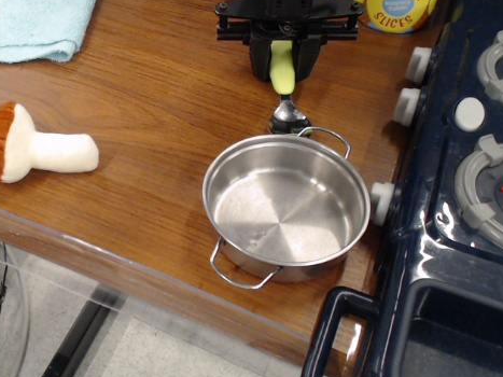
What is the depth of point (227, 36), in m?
0.481
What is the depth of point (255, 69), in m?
0.496
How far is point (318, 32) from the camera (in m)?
0.466
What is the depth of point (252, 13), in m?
0.461
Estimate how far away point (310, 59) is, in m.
0.483
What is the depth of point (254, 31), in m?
0.470
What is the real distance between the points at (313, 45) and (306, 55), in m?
0.011
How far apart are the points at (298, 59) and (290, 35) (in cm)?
3.3
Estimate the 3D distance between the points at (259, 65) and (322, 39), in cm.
5.1
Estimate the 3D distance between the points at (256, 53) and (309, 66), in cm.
4.3
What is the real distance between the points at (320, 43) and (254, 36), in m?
0.047
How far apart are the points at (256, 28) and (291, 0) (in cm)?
3.8
